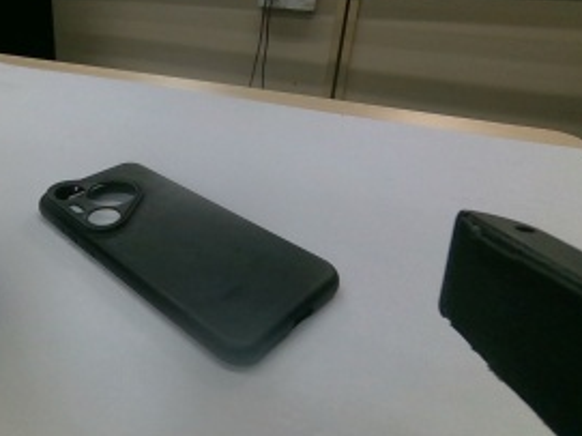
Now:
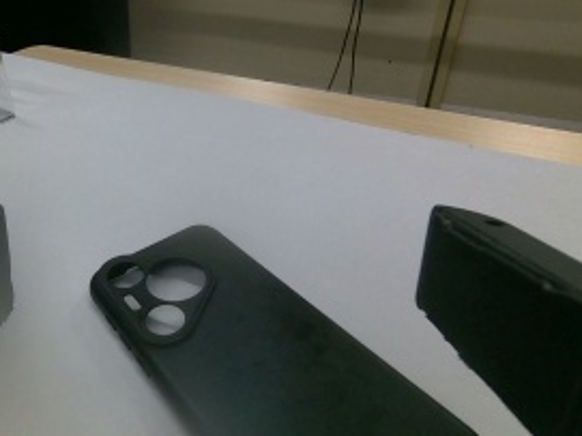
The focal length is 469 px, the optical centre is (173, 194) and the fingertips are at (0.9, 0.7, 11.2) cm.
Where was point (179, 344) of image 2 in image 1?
[116, 230]
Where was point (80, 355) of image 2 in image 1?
[34, 249]
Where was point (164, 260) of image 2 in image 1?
[102, 184]
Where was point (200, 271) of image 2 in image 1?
[132, 189]
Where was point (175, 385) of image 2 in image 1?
[115, 257]
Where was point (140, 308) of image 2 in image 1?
[83, 211]
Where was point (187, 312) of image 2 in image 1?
[122, 211]
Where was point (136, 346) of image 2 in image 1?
[81, 237]
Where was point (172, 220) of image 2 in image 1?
[107, 161]
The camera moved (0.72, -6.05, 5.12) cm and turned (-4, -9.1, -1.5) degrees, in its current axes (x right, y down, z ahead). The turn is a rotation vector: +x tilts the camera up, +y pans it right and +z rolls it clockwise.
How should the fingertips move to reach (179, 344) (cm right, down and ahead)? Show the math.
Same point in image 1: (116, 230)
Lens distortion: small
Corrected for the turn = (116, 230) rotated by (4, 9.1, 1.5) degrees = (190, 196)
Parallax in y = 196 − 344 = -148 px
Pixels from centre = 196 − 194 = 2 px
Depth = (focal length × move down − pixels from centre × move ahead) ÷ parallax = (469 × (-6.05) − 2 × 5.12) ÷ (-148) = (-2837.45 − 10.24) ÷ (-148) = -2847.69 ÷ (-148) = 19.2 cm
Right of the camera = (x − centre x) × depth ÷ focal length = (179 − 173) × 19.2 ÷ 469 = 0.2 cm
Down from the camera = (y − centre y) × depth ÷ focal length = (344 − 194) × 19.2 ÷ 469 = 6.1 cm
Offset = (right, down, depth) − fingertips = (0.2, 6.1, 19.2) − (0.9, 0.7, 11.2) = (-0.7, 5.4, 8.0) cm
Between the fingers? no
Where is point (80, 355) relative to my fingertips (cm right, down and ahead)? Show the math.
Same point in image 1: (34, 249)
Lens distortion: small
Corrected for the turn = (34, 249) rotated by (4, 9.1, 1.5) degrees = (112, 212)
Parallax in y = 212 − 355 = -143 px
Pixels from centre = 212 − 194 = 18 px
Depth = (focal length × move down − pixels from centre × move ahead) ÷ parallax = (469 × (-6.05) − 18 × 5.12) ÷ (-143) = (-2837.45 − 92.16) ÷ (-143) = -2929.61 ÷ (-143) = 20.5 cm
Right of the camera = (x − centre x) × depth ÷ focal length = (80 − 173) × 20.5 ÷ 469 = -4.1 cm
Down from the camera = (y − centre y) × depth ÷ focal length = (355 − 194) × 20.5 ÷ 469 = 7.0 cm
Offset = (right, down, depth) − fingertips = (-4.1, 7.0, 20.5) − (0.9, 0.7, 11.2) = (-5.0, 6.3, 9.3) cm
Between the fingers? no
